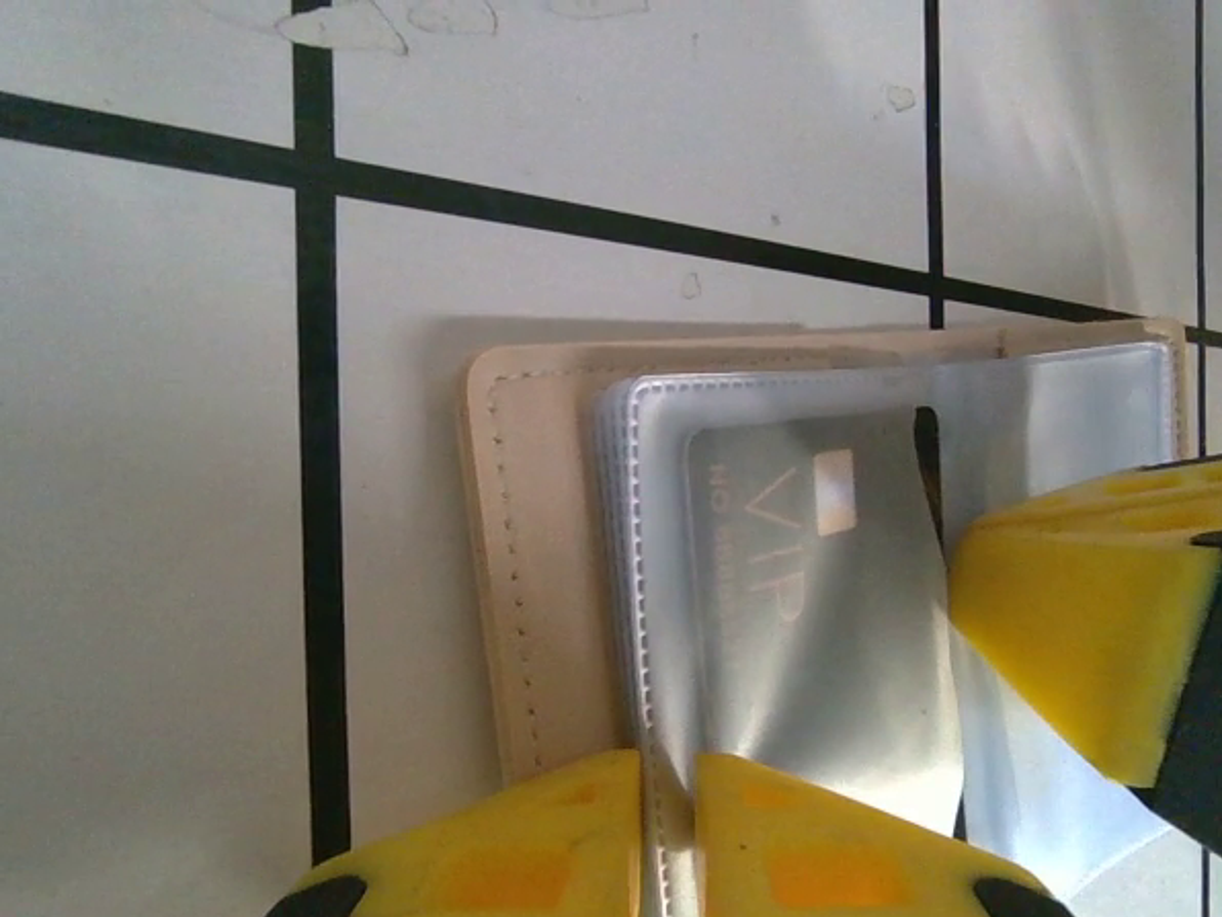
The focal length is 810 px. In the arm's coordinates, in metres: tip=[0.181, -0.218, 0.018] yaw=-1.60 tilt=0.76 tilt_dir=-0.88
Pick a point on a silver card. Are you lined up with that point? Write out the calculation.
Silver card: pixel (810, 616)
Where the gripper would land if lowered straight down: (657, 788)
Offset right in the picture ~ 0.023 m
Offset up in the picture ~ 0.019 m
Picture right, in the arm's axes = (cos(yaw), sin(yaw)) = (cos(-1.60), sin(-1.60)) = (-0.029, -1.000)
Picture up, in the arm's axes = (-sin(yaw), cos(yaw)) = (1.000, -0.029)
Move = offset right * picture right + offset up * picture up = 0.023 * (-0.029, -1.000) + 0.019 * (1.000, -0.029) = (0.018, -0.024) m
Target = tip + move = (0.181, -0.218) + (0.018, -0.024) = (0.199, -0.242) m
Distance to move = sqrt(0.018**2 + (-0.024)**2) = 0.030 m
Lined up (within 0.02 m)? 0.030 >= 0.02, so no
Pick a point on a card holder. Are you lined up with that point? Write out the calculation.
Card holder: pixel (538, 575)
Where the gripper would land if lowered straight down: (657, 788)
Offset right in the picture ~ -0.013 m
Offset up in the picture ~ 0.025 m
Picture right, in the arm's axes = (cos(yaw), sin(yaw)) = (cos(-1.60), sin(-1.60)) = (-0.029, -1.000)
Picture up, in the arm's axes = (-sin(yaw), cos(yaw)) = (1.000, -0.029)
Move = offset right * picture right + offset up * picture up = -0.013 * (-0.029, -1.000) + 0.025 * (1.000, -0.029) = (0.025, 0.012) m
Target = tip + move = (0.181, -0.218) + (0.025, 0.012) = (0.206, -0.206) m
Distance to move = sqrt(0.025**2 + 0.012**2) = 0.028 m
Lined up (within 0.02 m)? 0.028 >= 0.02, so no
